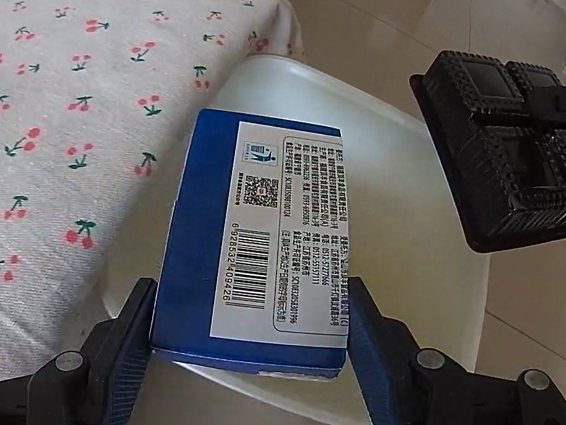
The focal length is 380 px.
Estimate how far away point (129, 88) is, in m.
0.169
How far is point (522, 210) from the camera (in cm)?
13.4
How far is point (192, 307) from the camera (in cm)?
9.0
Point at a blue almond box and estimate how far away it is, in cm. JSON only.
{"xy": [251, 295], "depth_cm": 9.3}
